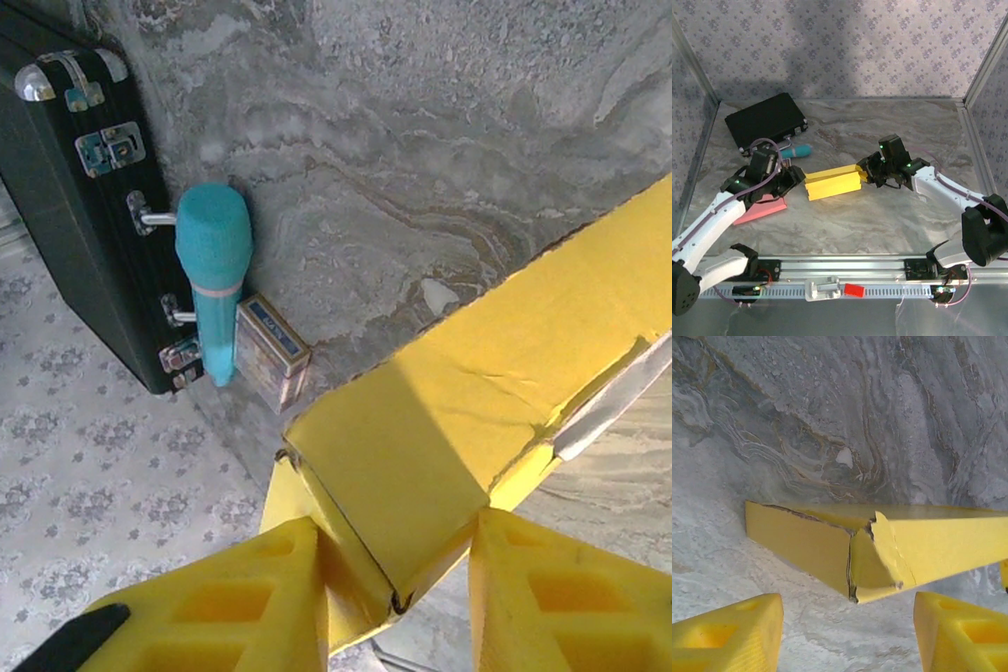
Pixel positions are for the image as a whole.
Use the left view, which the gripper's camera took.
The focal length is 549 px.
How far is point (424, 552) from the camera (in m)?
0.083
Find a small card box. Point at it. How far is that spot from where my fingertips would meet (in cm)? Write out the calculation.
Where the fingertips would meet: pixel (401, 544), depth ≈ 9.3 cm
Small card box: pixel (269, 351), depth ≈ 37.7 cm
Forward = object depth - fingertip depth = 37.7 - 9.3 = 28.4 cm
Right of the fingertips ≈ -8.8 cm
Down from the fingertips ≈ -2.6 cm
Distance = sqrt(forward^2 + right^2 + down^2) = sqrt(28.4^2 + (-8.8)^2 + (-2.6)^2) = 29.8 cm
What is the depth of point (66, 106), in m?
0.324
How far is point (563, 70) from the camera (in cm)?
15.8
